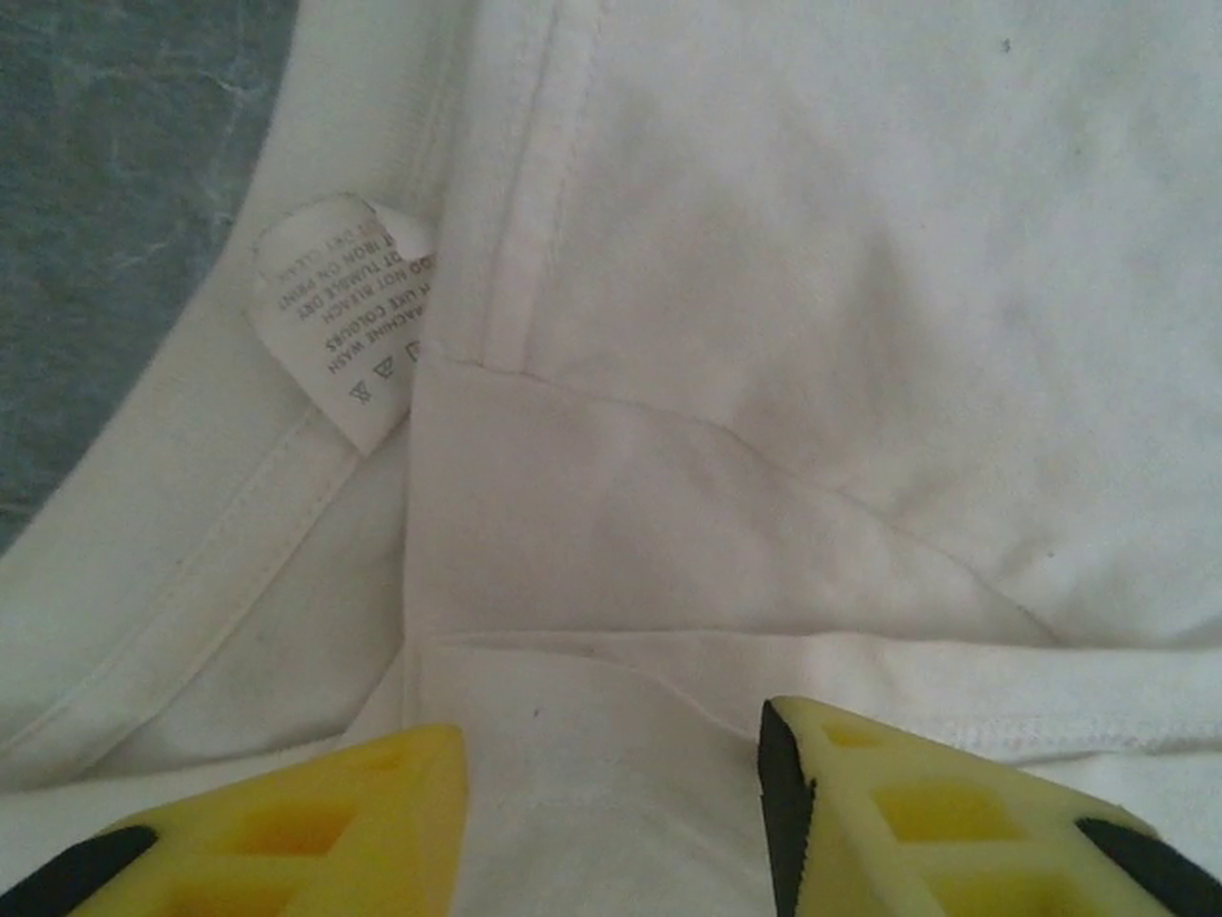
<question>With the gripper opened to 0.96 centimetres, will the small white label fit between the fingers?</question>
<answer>No</answer>
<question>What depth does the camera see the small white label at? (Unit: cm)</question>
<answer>9.8 centimetres</answer>
